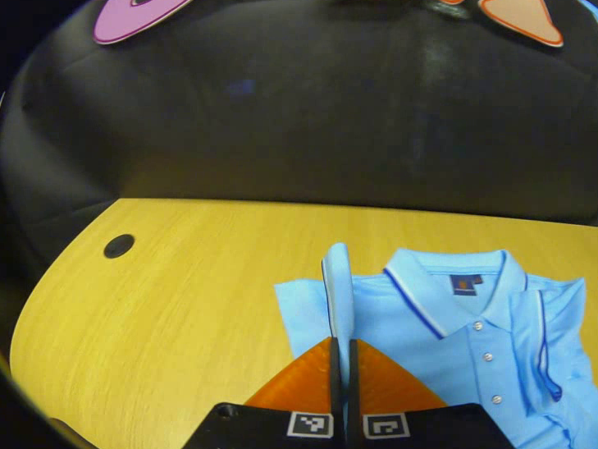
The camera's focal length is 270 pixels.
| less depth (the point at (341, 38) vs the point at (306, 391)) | The point at (306, 391). |
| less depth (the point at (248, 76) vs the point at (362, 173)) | The point at (248, 76). |
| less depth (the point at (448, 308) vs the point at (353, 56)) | The point at (448, 308). |
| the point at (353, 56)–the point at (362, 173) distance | 16.3 centimetres. |
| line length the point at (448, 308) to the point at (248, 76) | 33.5 centimetres. |
